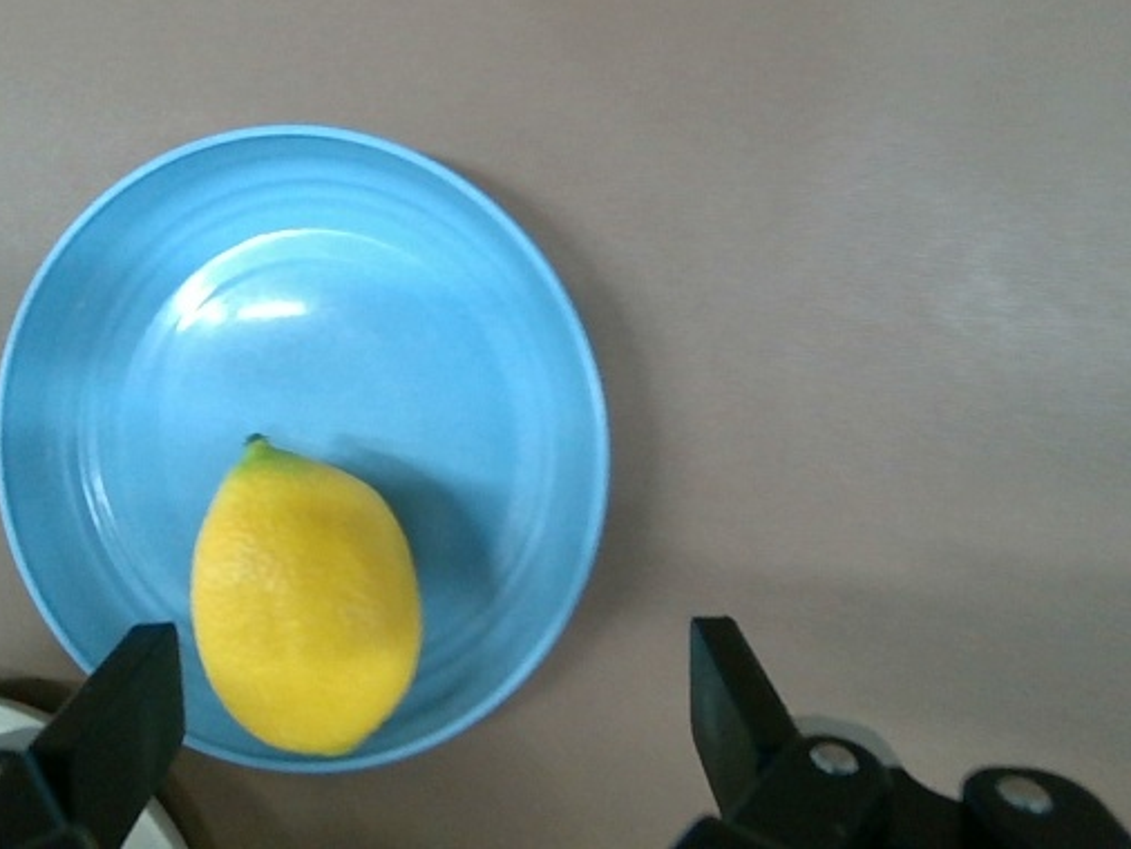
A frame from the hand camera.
Before the grasp: does the lemon at pixel (302, 570) fit within a 10 centimeters grip aperture? yes
Need the farther of the lemon at pixel (302, 570) and the blue plate at pixel (314, 289) from the camera. the blue plate
